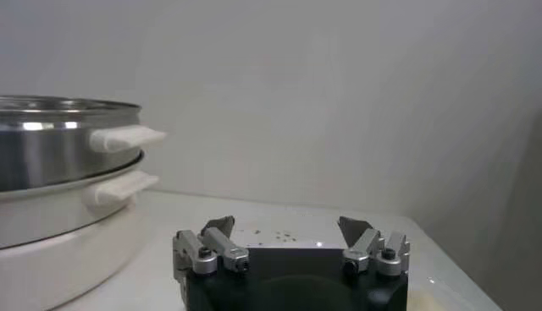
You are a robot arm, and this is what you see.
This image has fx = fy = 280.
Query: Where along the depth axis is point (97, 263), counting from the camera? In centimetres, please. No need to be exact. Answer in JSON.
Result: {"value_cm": 33}
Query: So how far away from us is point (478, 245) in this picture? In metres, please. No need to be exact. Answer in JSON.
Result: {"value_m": 0.66}
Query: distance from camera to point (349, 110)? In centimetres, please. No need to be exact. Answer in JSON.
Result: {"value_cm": 61}
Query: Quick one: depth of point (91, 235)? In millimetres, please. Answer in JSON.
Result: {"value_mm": 317}
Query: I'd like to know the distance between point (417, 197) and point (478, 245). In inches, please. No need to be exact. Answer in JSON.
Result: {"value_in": 8}
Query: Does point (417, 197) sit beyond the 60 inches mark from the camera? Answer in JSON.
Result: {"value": false}
